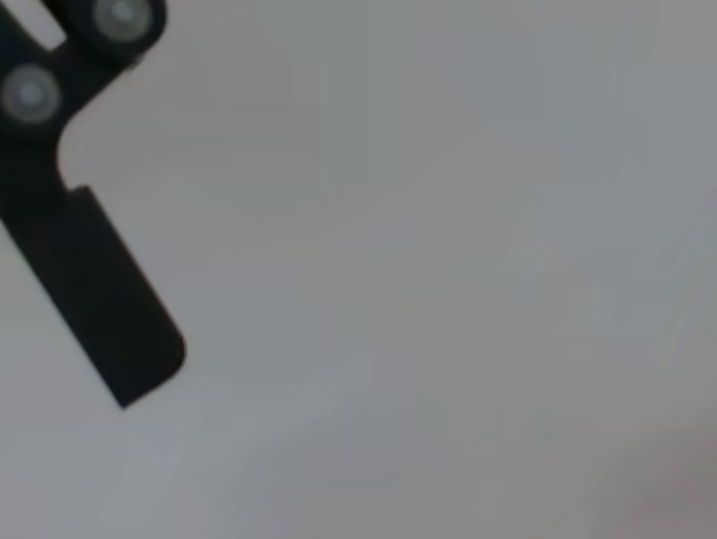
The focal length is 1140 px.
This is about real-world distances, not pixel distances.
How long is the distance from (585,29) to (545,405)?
0.069 meters

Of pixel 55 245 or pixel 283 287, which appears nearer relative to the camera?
pixel 55 245

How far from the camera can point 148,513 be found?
19.5 centimetres

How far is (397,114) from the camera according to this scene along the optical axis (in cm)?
20.9

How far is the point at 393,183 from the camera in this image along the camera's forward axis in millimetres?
207

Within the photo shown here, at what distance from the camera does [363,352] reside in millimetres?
202

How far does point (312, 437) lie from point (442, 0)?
0.083 metres

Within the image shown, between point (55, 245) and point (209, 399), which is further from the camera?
point (209, 399)

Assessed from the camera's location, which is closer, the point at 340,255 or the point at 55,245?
the point at 55,245

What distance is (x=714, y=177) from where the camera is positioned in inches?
8.25

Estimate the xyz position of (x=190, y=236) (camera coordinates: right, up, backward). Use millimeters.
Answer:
(-30, 6, -204)

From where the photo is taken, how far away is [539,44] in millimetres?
213

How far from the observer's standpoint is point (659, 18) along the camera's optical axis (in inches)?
8.44

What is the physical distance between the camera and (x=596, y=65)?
0.697 ft

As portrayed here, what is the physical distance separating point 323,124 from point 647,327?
68 mm

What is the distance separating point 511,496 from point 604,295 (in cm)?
3.9

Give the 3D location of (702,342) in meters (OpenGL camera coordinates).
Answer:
(0.060, -0.013, -0.204)

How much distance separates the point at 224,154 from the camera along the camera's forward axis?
0.207 metres

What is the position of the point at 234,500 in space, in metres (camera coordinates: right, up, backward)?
(-0.021, -0.040, -0.196)

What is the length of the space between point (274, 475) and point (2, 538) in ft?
0.155
